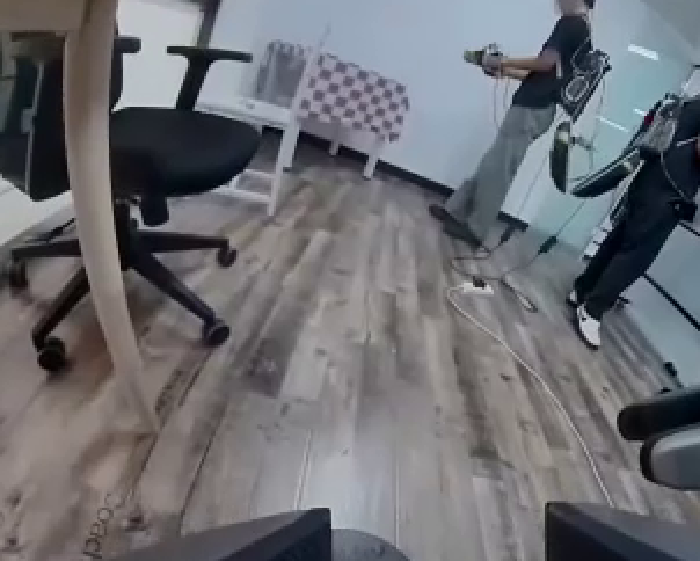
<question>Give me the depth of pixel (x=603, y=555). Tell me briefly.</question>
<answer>Pixel (x=603, y=555) sits 1.7in from the camera.</answer>
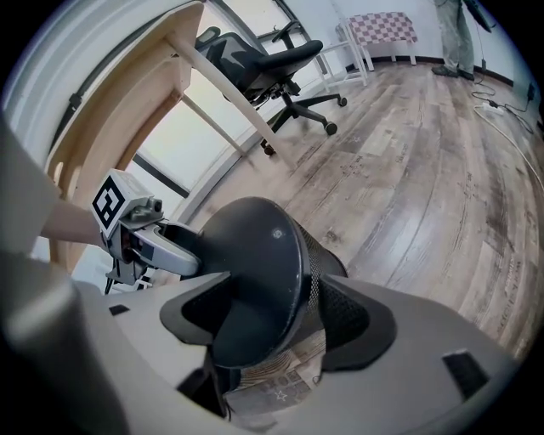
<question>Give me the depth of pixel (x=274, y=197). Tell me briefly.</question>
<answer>Pixel (x=274, y=197) sits 21.9in from the camera.</answer>
